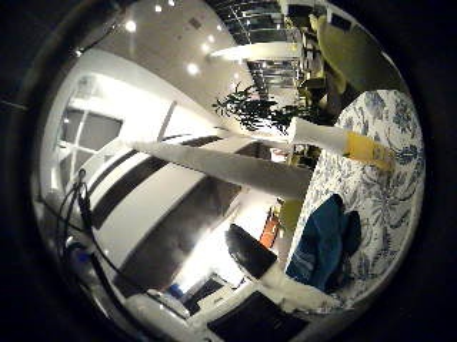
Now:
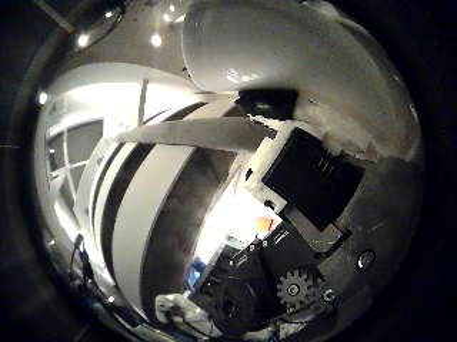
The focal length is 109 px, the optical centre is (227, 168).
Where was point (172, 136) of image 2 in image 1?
[186, 159]
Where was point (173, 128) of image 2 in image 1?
[189, 153]
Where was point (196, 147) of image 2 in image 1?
[207, 175]
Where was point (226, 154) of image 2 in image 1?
[232, 189]
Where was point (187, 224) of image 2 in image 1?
[179, 244]
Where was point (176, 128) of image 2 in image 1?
[192, 154]
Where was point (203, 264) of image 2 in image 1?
[181, 292]
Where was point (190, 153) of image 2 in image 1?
[200, 179]
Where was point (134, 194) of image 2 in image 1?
[136, 200]
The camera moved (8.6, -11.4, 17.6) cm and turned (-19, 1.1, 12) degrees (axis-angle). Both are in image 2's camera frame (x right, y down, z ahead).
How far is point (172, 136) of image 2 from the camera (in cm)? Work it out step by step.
Same point in image 1: (186, 159)
Lens distortion: too large to triangulate
Estimated depth ≈ 218.4 cm
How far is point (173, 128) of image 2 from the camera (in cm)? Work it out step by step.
Same point in image 1: (189, 153)
Lens distortion: too large to triangulate
Estimated depth ≈ 213.3 cm
